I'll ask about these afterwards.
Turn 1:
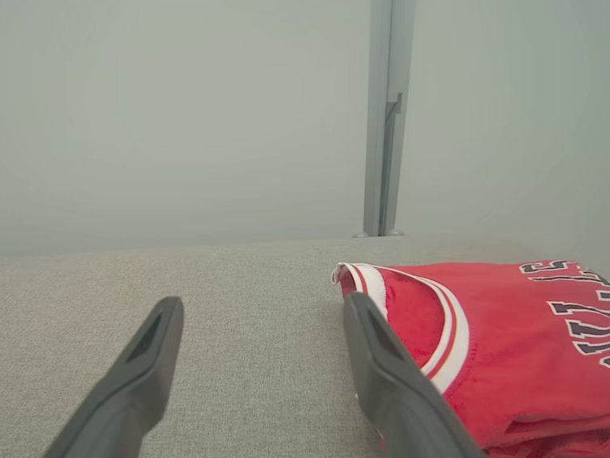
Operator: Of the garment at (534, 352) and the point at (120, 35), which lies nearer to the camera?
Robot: The garment at (534, 352).
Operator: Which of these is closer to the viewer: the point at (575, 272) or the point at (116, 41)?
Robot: The point at (575, 272).
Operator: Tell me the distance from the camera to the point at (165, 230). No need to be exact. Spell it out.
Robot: Eighty-three centimetres.
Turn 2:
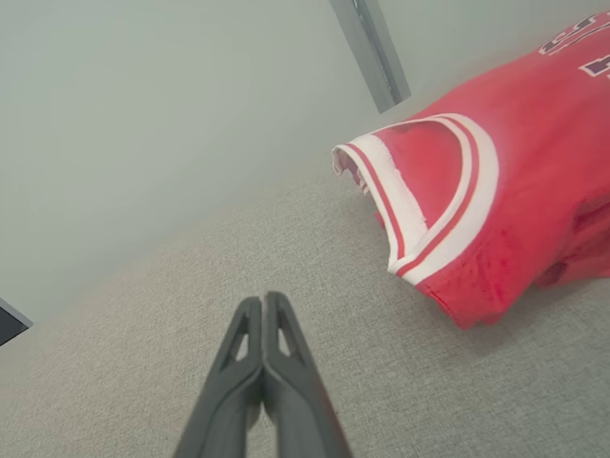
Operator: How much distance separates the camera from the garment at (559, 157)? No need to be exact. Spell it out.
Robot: Twenty centimetres.
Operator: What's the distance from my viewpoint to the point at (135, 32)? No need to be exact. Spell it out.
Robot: Sixty-seven centimetres.
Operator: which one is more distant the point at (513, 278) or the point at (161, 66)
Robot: The point at (161, 66).
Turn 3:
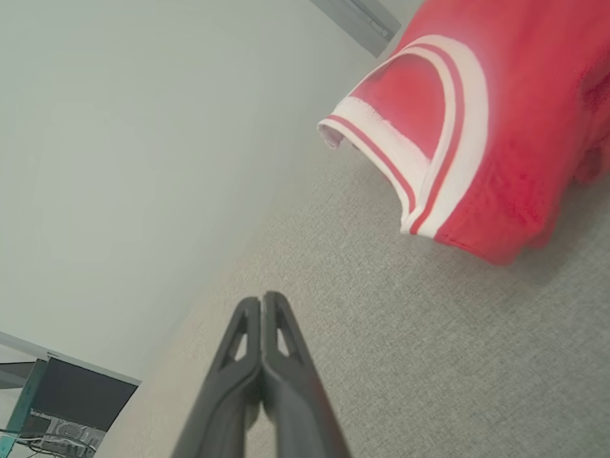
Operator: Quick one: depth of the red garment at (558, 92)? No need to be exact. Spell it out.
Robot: Sixteen centimetres.
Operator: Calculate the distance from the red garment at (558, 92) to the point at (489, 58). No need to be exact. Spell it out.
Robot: Five centimetres.
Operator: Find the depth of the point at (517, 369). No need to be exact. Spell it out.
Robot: Seventeen centimetres.
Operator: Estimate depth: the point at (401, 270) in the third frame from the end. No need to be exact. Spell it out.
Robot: Thirty-three centimetres.
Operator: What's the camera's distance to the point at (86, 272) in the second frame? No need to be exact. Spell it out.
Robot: Eighty-seven centimetres.
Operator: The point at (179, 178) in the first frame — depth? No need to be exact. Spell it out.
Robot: Seventy-nine centimetres.
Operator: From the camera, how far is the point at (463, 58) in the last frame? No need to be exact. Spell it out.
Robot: Twenty centimetres.
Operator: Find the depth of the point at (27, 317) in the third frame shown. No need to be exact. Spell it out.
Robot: Eighty-seven centimetres.
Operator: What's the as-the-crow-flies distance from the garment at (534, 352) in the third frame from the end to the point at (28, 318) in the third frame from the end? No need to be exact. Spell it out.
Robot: Forty-three centimetres.
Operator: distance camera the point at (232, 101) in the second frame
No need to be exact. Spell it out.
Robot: Seventy-five centimetres.
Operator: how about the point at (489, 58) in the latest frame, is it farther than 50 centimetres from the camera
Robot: No.
